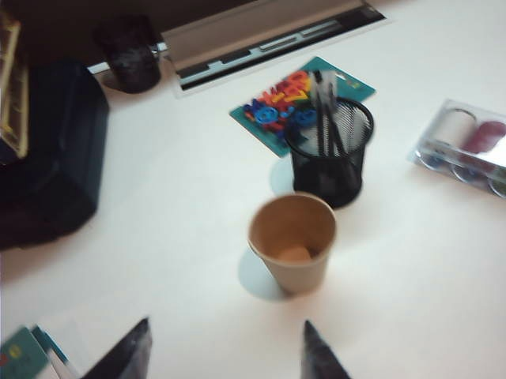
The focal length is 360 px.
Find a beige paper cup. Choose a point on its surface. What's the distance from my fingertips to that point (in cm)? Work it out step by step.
Where the fingertips would meet: at (224, 334), depth ≈ 9.5 cm
Beige paper cup: at (292, 241), depth ≈ 37.6 cm
Forward = object depth − fingertip depth = 37.6 − 9.5 = 28.1 cm
Right of the fingertips ≈ 4.4 cm
Down from the fingertips ≈ 1.5 cm
Distance = √(forward² + right² + down²) = √(28.1² + 4.4² + 1.5²) = 28.5 cm
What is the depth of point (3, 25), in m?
0.474
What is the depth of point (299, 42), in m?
0.625
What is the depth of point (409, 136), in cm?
46.0
